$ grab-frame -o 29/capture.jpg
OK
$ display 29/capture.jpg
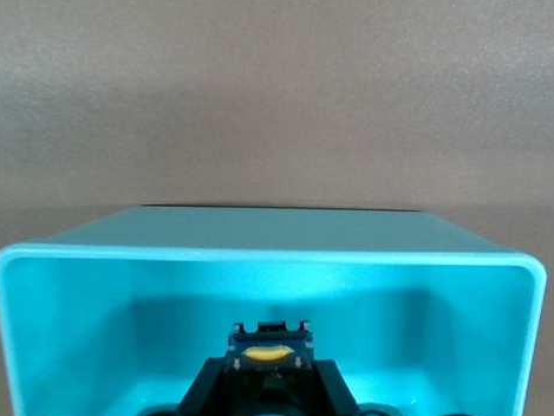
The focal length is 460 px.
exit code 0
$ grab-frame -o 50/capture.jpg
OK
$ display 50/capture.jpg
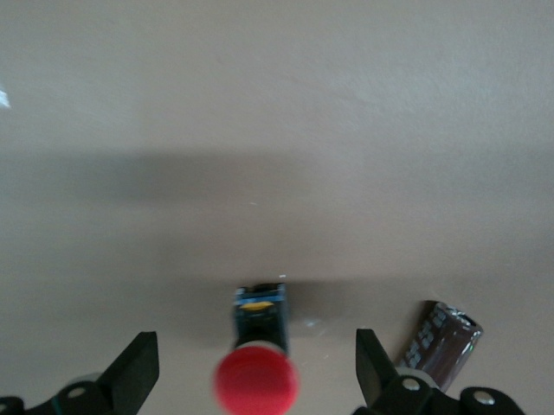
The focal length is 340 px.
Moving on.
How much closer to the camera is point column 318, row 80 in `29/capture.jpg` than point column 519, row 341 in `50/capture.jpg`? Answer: 5.3 cm
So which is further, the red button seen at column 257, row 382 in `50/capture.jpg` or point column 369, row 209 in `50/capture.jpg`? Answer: point column 369, row 209 in `50/capture.jpg`
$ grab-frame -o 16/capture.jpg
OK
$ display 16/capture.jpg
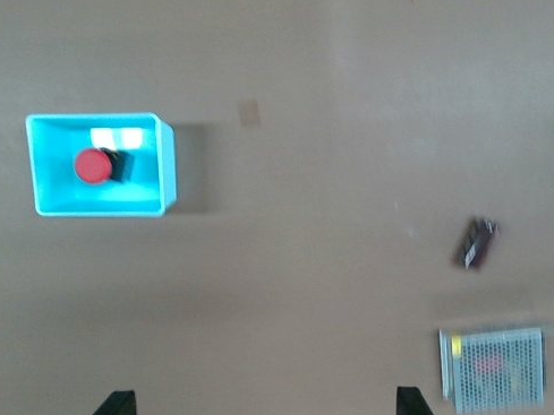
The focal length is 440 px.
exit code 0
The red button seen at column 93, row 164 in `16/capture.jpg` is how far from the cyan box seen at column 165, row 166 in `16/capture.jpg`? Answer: ~7.4 cm
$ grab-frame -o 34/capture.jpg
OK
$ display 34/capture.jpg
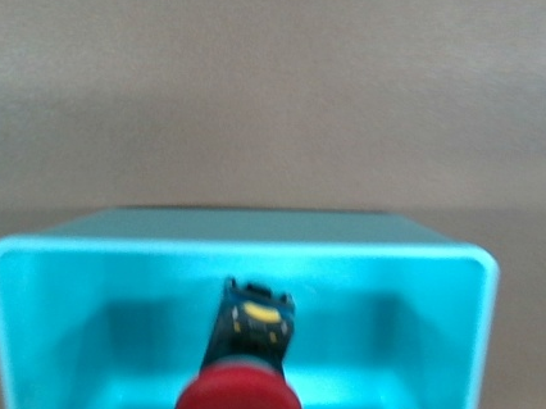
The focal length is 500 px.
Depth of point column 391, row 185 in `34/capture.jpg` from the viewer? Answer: ~20.6 cm
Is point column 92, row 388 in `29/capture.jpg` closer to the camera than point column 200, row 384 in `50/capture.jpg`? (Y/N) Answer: Y
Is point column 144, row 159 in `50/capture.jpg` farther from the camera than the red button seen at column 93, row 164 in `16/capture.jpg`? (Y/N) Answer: N
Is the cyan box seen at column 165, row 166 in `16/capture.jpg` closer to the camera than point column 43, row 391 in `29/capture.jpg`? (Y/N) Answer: N
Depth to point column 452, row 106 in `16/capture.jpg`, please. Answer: ~52.0 cm
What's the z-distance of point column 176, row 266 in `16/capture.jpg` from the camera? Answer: ~56.5 cm
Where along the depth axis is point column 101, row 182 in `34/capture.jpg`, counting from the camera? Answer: ~20.5 cm
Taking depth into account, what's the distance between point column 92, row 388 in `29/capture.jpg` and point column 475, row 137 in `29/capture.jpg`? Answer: ~17.3 cm
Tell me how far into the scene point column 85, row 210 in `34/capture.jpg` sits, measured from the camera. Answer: ~20.7 cm
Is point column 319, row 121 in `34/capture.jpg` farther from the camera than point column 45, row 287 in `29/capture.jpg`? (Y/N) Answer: Y
